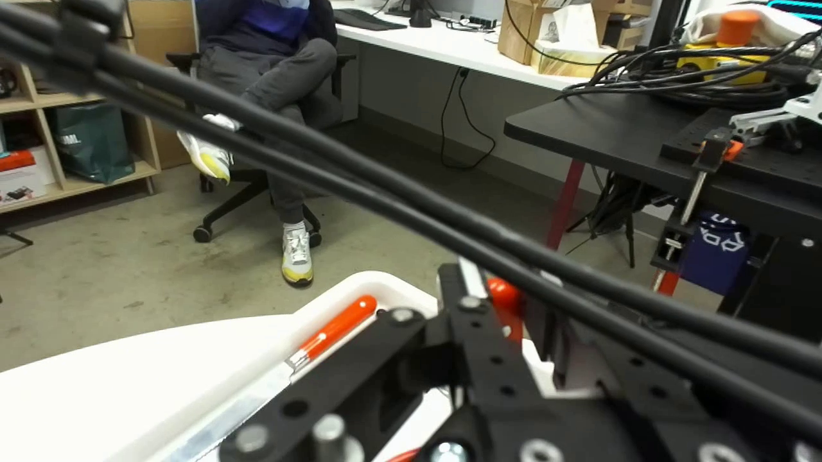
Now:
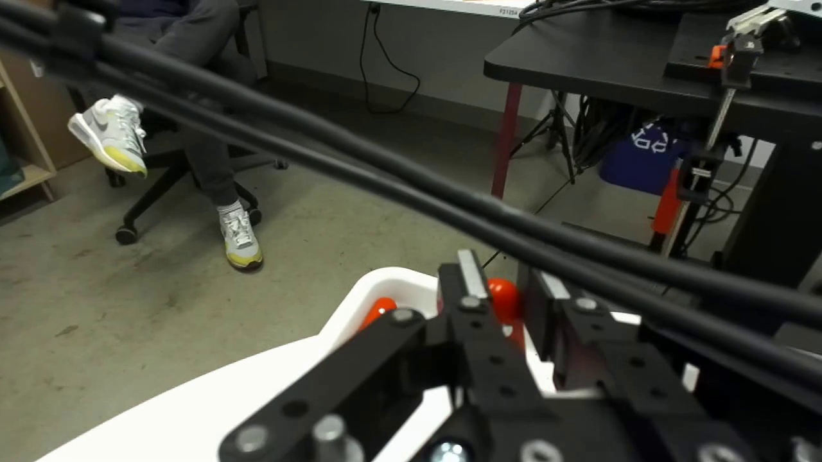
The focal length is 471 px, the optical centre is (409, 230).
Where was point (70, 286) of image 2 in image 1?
[146, 268]
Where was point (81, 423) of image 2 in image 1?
hidden
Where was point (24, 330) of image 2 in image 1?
[100, 297]
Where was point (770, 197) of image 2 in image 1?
[764, 287]
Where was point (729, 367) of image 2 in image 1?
on the gripper
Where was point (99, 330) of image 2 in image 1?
[159, 311]
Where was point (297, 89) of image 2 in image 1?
[381, 134]
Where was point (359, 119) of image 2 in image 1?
[431, 169]
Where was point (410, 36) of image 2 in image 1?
[492, 101]
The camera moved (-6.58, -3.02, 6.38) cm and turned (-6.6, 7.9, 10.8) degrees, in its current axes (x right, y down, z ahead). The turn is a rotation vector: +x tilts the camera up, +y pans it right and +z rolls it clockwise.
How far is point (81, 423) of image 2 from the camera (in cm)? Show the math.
Same point in image 1: hidden, so can't triangulate
Depth by eye ≈ 109.7 cm
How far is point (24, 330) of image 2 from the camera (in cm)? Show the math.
Same point in image 1: (100, 297)
Lens distortion: small
With the camera's turn undone = (100, 297) rotated by (6.6, -7.9, -10.8) degrees = (20, 315)
Shift in y = 315 - 330 = -15 px
Pixels from centre = 315 - 230 = 85 px
Depth = (focal length · move down - pixels from centre · move ahead) / shift = (471 · (-3.02) - 85 · 6.38) / (-15) = (-1422.42 - 542.3) / (-15) = -1964.72 / (-15) = 131.0 cm
